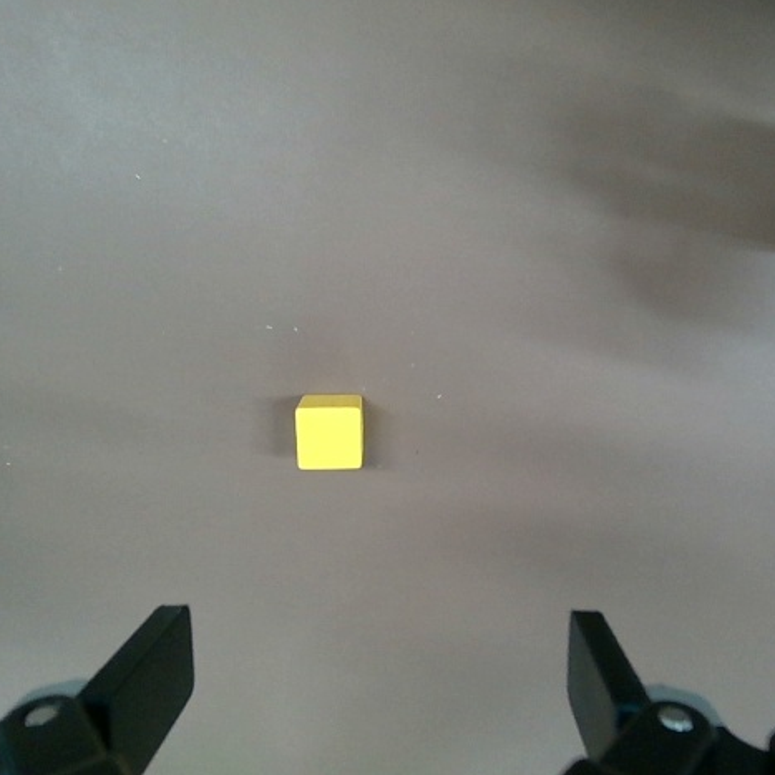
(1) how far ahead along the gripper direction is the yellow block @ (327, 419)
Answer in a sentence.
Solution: The forward offset of the yellow block @ (327, 419) from the gripper's fingertips along the tool axis is 0.333 m.
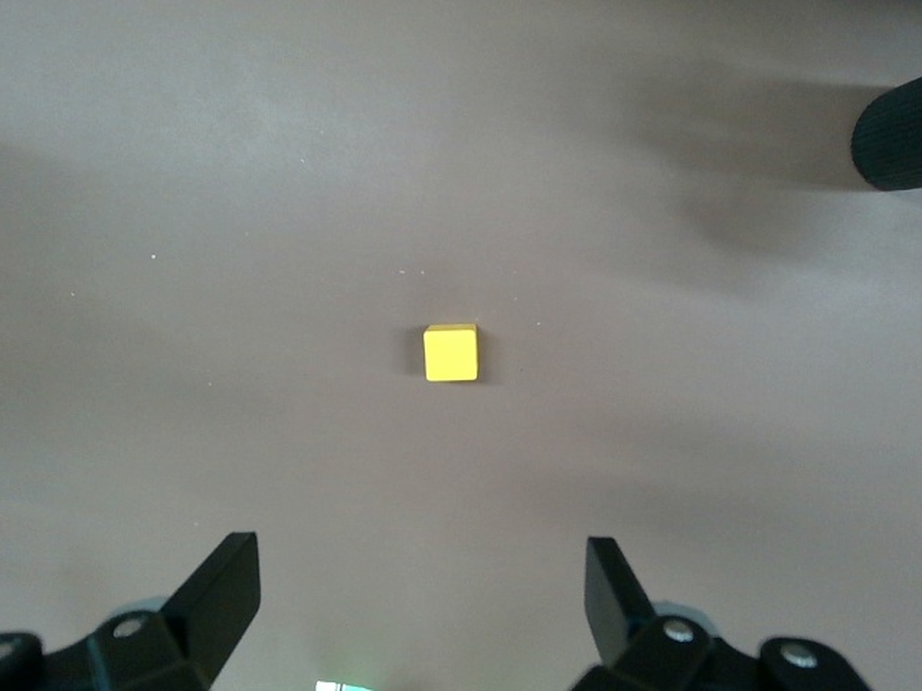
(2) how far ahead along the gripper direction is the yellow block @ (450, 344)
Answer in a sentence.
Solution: The forward offset of the yellow block @ (450, 344) from the gripper's fingertips along the tool axis is 0.383 m.
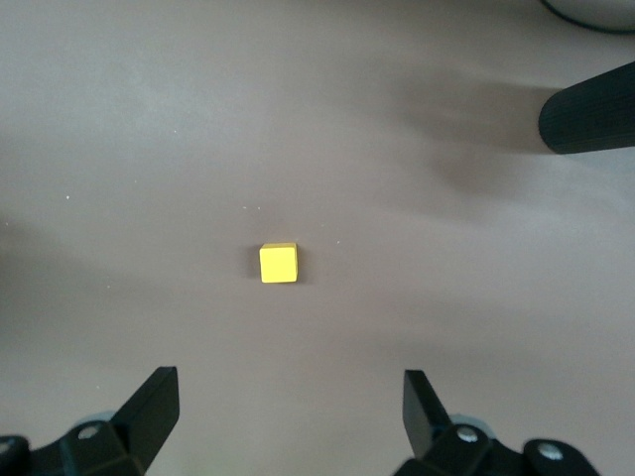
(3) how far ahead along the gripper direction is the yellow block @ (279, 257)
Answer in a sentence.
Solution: The forward offset of the yellow block @ (279, 257) from the gripper's fingertips along the tool axis is 0.382 m.
